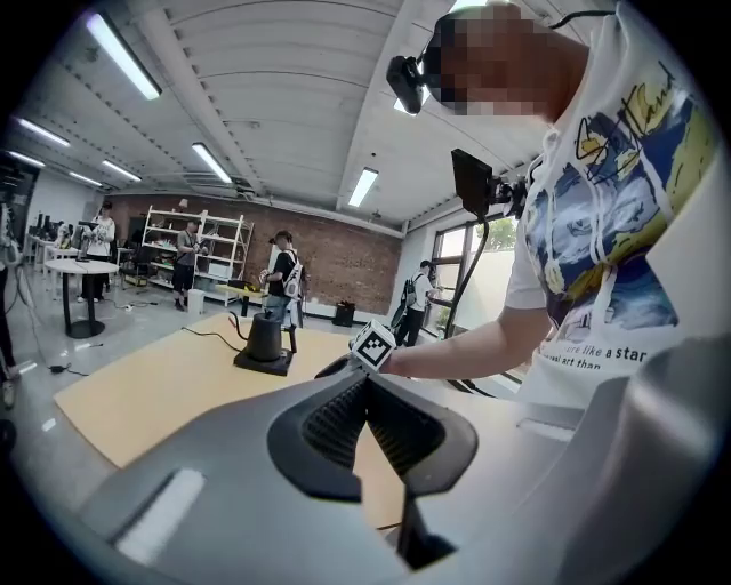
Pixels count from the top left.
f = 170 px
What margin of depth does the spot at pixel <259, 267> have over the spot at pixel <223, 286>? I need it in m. 1.92 metres.
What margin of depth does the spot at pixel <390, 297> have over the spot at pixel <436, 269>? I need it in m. 1.13 metres.
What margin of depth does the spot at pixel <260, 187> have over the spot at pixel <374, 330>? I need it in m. 2.94 metres.
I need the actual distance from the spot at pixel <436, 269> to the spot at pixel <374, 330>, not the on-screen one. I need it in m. 3.57 metres.
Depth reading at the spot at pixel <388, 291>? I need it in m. 4.62 metres.
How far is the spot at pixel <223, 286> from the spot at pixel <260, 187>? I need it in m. 2.77 metres.
